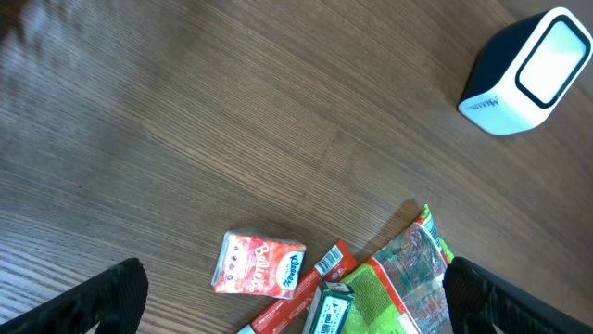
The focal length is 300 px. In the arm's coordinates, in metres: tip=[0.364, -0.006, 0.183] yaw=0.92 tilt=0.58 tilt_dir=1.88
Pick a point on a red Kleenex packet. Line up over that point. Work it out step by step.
Red Kleenex packet: pixel (258, 267)
Spot straight below the gripper: (219, 205)
Error right in the picture ~ 0.030 m
Error up in the picture ~ -0.050 m
Picture right, in the arm's axes = (cos(yaw), sin(yaw)) = (cos(0.92), sin(0.92)) = (0.606, 0.796)
Picture up, in the arm's axes = (-sin(yaw), cos(yaw)) = (-0.796, 0.606)
Move = error right * picture right + error up * picture up = 0.030 * (0.606, 0.796) + (-0.050) * (-0.796, 0.606) = (0.058, -0.006) m
Goal = tip + move = (0.364, -0.006) + (0.058, -0.006) = (0.422, -0.012) m
Length of the move = sqrt(0.058**2 + (-0.006)**2) = 0.058 m
Lined up before the move (within 0.02 m)? 0.058 >= 0.02, so no
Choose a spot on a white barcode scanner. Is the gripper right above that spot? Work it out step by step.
White barcode scanner: pixel (532, 60)
Spot straight below the gripper: (219, 205)
Error right in the picture ~ 0.321 m
Error up in the picture ~ 0.156 m
Picture right, in the arm's axes = (cos(yaw), sin(yaw)) = (cos(0.92), sin(0.92)) = (0.606, 0.796)
Picture up, in the arm's axes = (-sin(yaw), cos(yaw)) = (-0.796, 0.606)
Move = error right * picture right + error up * picture up = 0.321 * (0.606, 0.796) + 0.156 * (-0.796, 0.606) = (0.070, 0.350) m
Goal = tip + move = (0.364, -0.006) + (0.070, 0.350) = (0.434, 0.344) m
Length of the move = sqrt(0.070**2 + 0.350**2) = 0.357 m
Lined up (within 0.02 m)? 0.357 >= 0.02, so no
